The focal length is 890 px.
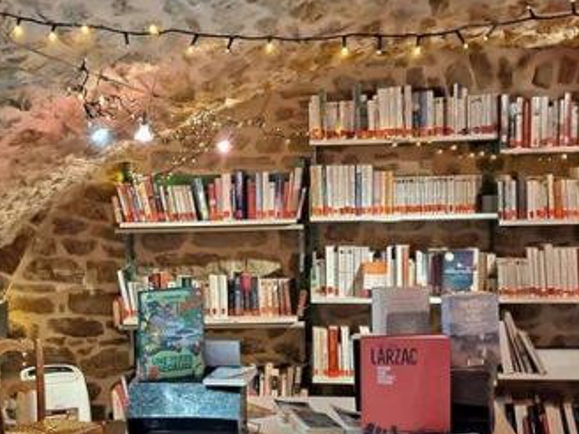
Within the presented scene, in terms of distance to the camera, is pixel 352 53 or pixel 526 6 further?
pixel 352 53

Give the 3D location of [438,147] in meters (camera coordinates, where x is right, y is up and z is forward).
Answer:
(0.88, 0.41, 5.41)

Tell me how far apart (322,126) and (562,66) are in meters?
1.44

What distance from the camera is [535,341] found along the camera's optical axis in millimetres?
5507

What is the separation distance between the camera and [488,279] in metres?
5.26

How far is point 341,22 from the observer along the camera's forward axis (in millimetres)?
3711

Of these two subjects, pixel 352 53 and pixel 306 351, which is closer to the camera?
pixel 352 53

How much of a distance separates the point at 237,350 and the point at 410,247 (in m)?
2.38

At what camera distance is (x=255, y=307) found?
5295 millimetres

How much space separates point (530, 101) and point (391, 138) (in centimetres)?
79

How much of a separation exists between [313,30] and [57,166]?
1502 millimetres

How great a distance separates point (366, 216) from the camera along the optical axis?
521 centimetres

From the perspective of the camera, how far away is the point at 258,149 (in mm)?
5487

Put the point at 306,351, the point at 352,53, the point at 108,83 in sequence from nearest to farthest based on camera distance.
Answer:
the point at 108,83 → the point at 352,53 → the point at 306,351

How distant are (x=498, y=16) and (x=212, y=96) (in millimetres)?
1379

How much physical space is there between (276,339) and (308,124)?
134cm

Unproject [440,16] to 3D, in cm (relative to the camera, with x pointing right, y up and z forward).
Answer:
(64, 85, 388)

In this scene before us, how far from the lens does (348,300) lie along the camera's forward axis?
204 inches

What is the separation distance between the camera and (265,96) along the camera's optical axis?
5.44 m

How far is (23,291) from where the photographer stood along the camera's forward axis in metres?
5.62

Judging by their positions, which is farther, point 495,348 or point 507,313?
point 507,313

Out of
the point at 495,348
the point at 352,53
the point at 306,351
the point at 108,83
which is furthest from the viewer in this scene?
the point at 306,351

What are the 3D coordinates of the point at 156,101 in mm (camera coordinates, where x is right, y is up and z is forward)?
(-635, 550, 4189)
